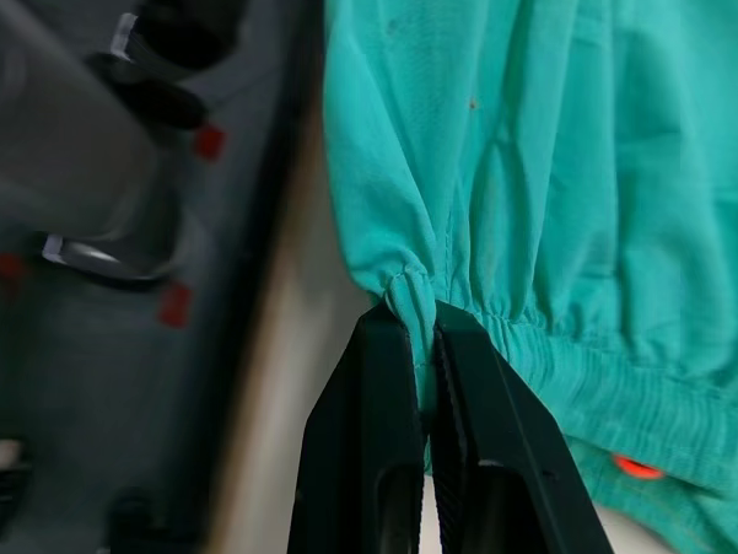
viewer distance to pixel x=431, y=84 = 10 cm
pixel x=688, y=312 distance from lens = 12 cm
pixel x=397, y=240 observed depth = 9 cm
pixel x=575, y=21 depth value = 12 cm
